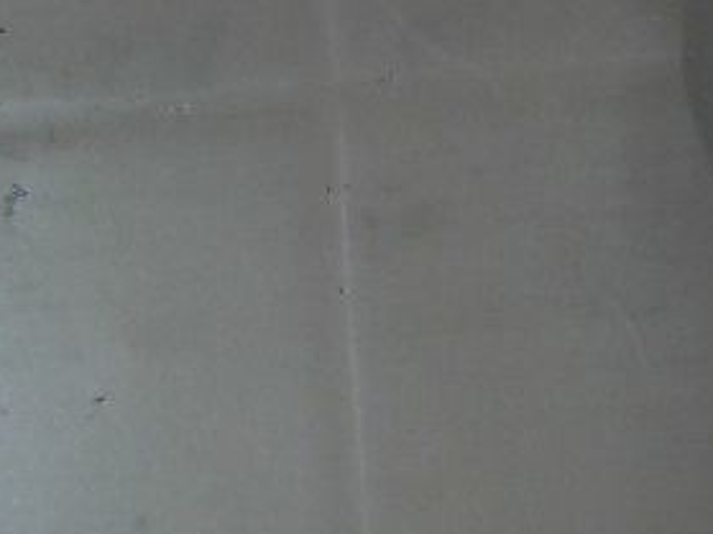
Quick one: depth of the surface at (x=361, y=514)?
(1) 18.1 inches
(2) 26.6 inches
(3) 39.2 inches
(1) 18.1 inches
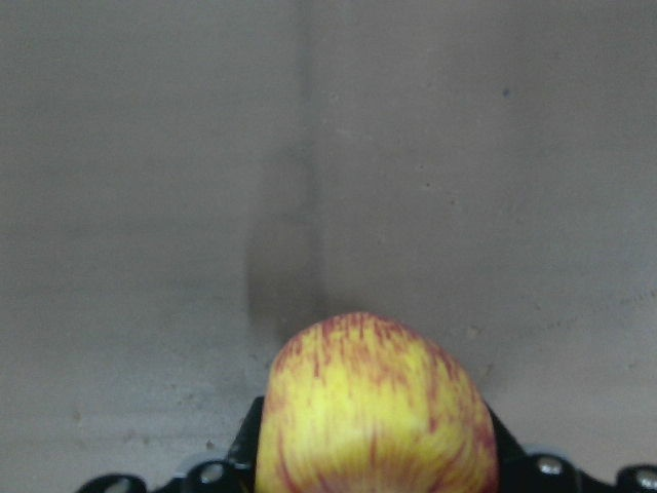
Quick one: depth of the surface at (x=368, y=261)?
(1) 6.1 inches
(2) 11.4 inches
(1) 6.1 inches
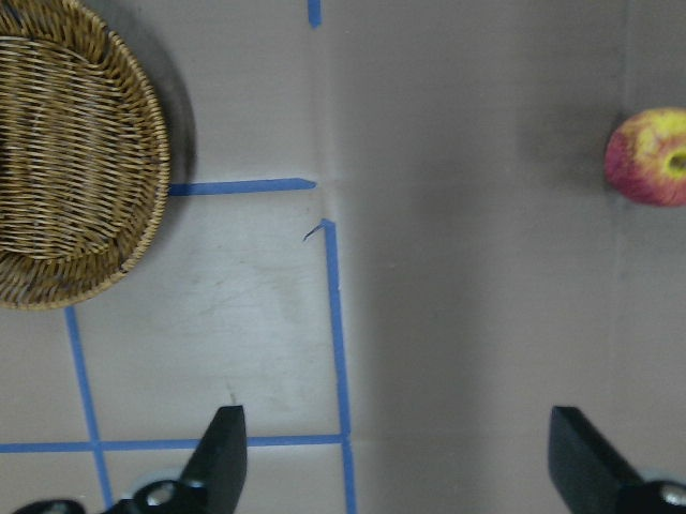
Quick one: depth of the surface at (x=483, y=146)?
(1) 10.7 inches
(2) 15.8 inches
(2) 15.8 inches
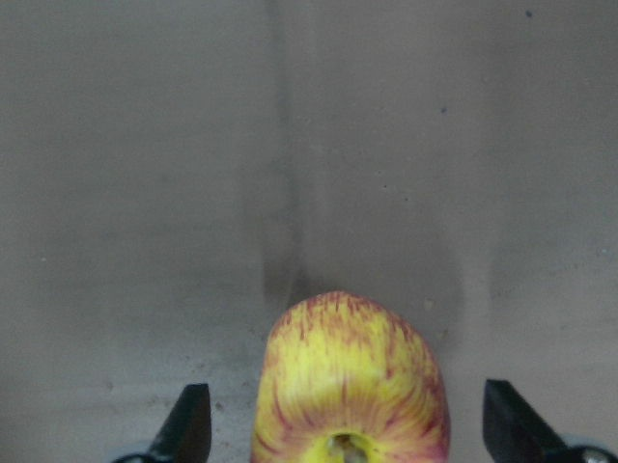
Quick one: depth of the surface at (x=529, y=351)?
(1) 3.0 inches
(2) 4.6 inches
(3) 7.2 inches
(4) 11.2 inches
(3) 7.2 inches
